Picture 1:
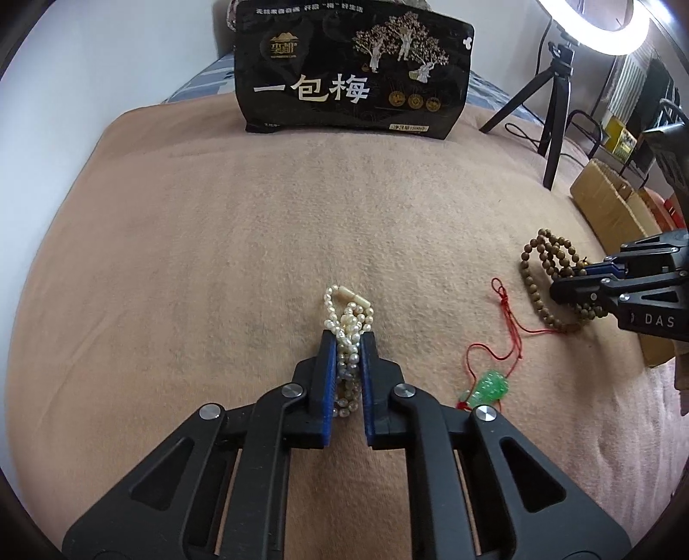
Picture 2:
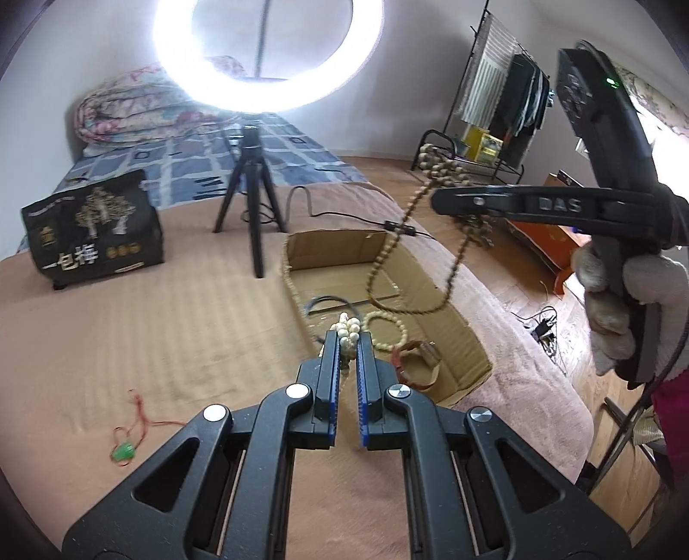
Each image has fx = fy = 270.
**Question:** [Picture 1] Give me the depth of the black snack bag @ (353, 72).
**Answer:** Approx. 0.202 m

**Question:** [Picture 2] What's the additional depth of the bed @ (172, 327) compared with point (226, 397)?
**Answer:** Approx. 0.039 m

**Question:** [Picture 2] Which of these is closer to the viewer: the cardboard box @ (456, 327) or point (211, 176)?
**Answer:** The cardboard box @ (456, 327)

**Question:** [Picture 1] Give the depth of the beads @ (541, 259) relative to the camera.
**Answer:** Approx. 0.163 m

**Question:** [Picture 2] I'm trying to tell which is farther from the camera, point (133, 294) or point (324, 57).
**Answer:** Point (133, 294)

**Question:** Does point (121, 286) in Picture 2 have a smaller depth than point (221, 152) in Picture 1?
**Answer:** No

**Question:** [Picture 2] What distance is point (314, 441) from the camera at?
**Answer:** Approx. 0.062 m

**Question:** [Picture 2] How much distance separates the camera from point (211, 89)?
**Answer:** Approx. 0.214 m

